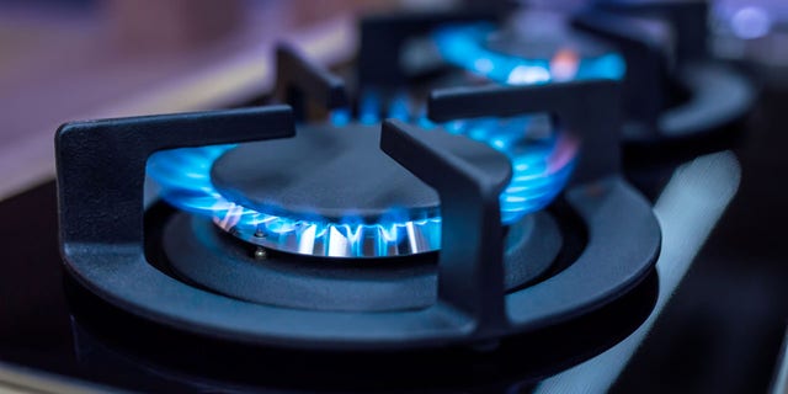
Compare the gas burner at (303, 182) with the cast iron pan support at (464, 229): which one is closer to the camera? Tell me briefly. That would be the cast iron pan support.
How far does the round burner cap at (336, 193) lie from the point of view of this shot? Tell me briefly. Estimated at 477 millimetres.
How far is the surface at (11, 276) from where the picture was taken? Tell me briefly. The camera is 483 millimetres from the surface at (11, 276).
